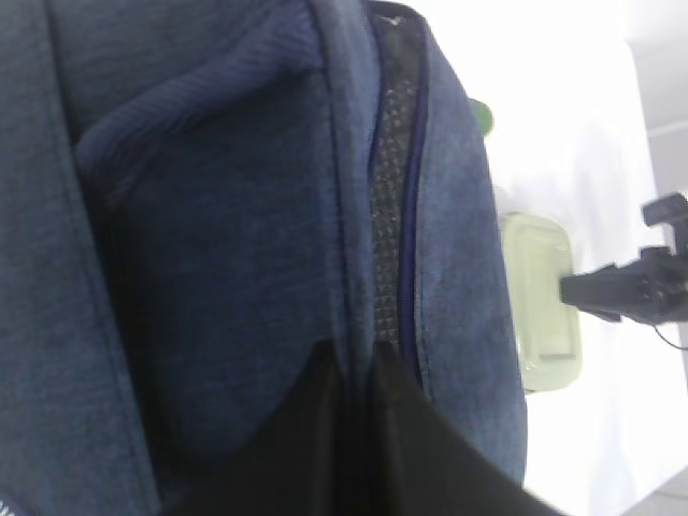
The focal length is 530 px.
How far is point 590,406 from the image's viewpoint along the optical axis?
0.520 metres

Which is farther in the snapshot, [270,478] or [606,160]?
[606,160]

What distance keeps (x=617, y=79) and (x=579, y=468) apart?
0.480 metres

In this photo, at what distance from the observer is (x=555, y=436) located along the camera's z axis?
0.475 m

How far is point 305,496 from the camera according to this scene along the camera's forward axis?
0.064 meters

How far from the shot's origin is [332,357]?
10.4 centimetres

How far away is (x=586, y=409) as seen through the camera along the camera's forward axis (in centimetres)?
51.3

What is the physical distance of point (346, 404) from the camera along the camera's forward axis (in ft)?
0.319

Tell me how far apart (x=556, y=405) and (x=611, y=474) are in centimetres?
11.6

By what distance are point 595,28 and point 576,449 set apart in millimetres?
499

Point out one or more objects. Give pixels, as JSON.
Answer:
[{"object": "zipper", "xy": [389, 215]}]

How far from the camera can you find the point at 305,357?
0.103 meters

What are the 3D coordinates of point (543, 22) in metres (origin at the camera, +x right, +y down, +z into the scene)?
(0.218, -0.239, 0.585)

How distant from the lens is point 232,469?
0.071m

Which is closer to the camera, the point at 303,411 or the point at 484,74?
the point at 303,411

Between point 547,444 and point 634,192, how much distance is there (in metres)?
0.366

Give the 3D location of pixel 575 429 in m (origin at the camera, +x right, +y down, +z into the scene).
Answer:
(0.215, 0.176, 0.496)

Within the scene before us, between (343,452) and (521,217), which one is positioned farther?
(521,217)
